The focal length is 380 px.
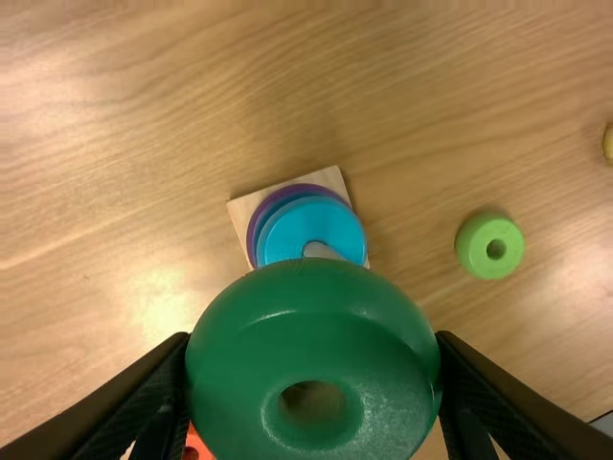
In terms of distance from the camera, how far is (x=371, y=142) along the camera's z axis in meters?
0.288

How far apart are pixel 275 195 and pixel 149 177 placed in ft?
0.311

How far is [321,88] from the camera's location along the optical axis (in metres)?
0.276

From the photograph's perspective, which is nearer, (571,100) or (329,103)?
(329,103)

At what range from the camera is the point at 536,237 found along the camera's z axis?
12.70 inches

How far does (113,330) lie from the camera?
274mm

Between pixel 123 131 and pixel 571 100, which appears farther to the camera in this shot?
pixel 571 100

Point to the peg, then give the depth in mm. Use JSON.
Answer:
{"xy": [321, 249], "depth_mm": 197}

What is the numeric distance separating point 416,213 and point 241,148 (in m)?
0.145

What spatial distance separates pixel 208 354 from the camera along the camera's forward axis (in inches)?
2.92

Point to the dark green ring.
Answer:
[306,307]

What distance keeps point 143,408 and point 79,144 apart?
9.81 inches

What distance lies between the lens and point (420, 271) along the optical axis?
30.9cm

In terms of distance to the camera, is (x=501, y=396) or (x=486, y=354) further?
(x=486, y=354)

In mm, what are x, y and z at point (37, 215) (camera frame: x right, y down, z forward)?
(-188, -9, 256)

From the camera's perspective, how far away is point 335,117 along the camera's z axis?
281mm

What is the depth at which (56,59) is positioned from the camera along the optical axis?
9.65 inches

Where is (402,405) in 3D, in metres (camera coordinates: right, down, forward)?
(0.019, 0.036, 0.076)

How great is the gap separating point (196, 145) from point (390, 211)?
15.4 centimetres
